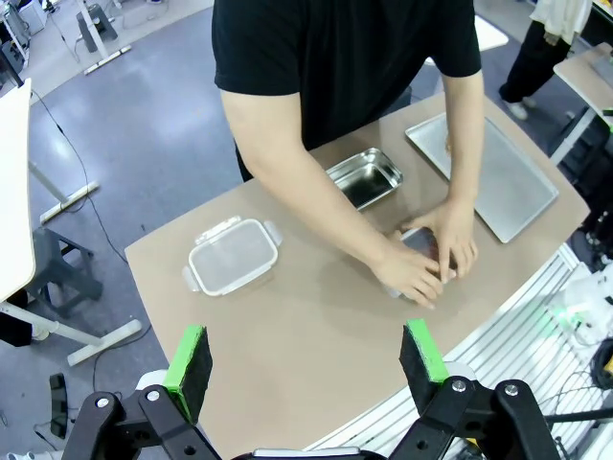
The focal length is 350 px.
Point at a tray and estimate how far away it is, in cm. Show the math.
Location: (367, 176)
Opposite edges: (353, 155), (380, 198)
Size in the image = sqrt((380 - 353)**2 + (198 - 155)**2) = 51 px
True size ~ 12.2 cm
Distance = focal length * true size / size in the image = 350 * 12.2 / 51 = 83.7 cm
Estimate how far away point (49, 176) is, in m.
2.011
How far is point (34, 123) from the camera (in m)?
2.287
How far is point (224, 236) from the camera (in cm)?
79.0
